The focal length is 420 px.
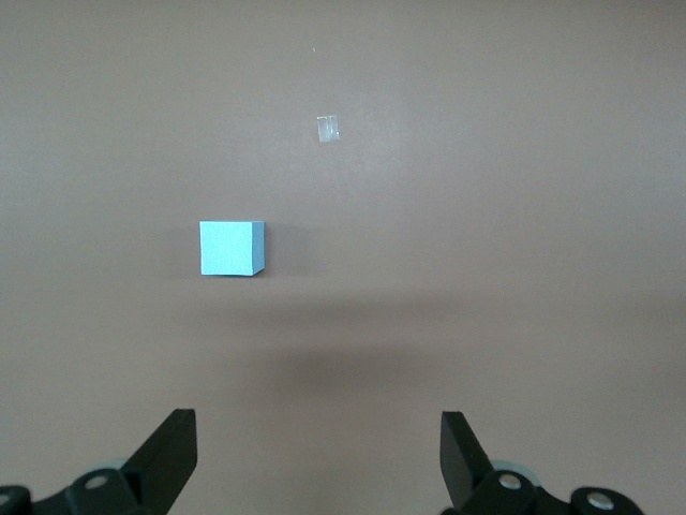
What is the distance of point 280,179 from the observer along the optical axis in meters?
0.516

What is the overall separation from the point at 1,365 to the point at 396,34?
0.662 meters

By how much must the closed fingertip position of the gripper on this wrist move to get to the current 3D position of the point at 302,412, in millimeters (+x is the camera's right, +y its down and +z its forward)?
(-48, 138, 388)

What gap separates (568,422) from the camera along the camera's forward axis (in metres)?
0.551

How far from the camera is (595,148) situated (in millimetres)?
508

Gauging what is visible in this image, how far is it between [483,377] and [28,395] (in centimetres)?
60.7

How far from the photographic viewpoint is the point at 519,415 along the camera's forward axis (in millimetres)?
549

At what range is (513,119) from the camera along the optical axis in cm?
50.5

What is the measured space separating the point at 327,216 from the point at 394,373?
22.3 cm

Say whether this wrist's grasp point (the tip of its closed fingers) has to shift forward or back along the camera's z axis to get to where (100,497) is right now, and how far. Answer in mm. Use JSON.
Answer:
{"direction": "back", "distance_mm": 65}

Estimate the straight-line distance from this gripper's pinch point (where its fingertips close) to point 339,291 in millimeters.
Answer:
369

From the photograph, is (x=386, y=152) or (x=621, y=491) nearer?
(x=386, y=152)

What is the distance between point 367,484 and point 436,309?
0.259m

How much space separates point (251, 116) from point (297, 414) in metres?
0.387

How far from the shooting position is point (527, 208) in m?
0.518

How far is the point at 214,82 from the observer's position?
50.2cm

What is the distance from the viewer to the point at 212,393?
55.0 cm

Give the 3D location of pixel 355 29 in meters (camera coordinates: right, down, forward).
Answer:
(0.011, -0.278, 0.494)

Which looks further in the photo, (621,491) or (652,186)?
(621,491)

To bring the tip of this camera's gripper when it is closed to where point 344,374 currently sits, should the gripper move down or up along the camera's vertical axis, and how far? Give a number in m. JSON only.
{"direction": "down", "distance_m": 0.086}

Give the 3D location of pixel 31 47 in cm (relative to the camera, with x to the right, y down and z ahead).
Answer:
(-38.0, -25.9, 49.9)

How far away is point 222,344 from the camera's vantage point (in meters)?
0.542

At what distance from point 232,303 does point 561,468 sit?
0.493 meters

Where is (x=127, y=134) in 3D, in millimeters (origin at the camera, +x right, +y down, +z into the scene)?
(-272, -158, 511)
